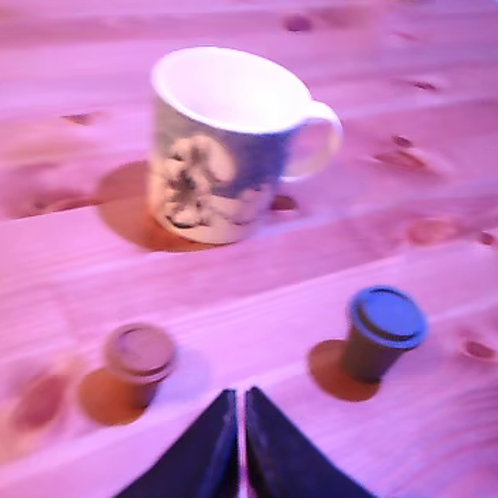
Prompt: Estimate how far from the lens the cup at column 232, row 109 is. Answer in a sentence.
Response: The estimated depth of the cup at column 232, row 109 from the camera is 383 millimeters.

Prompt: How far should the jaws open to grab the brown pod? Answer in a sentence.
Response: To grasp the brown pod, the gripper must open about 29 millimeters.

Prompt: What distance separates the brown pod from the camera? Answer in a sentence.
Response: The camera's distance to the brown pod comes out to 266 millimeters.

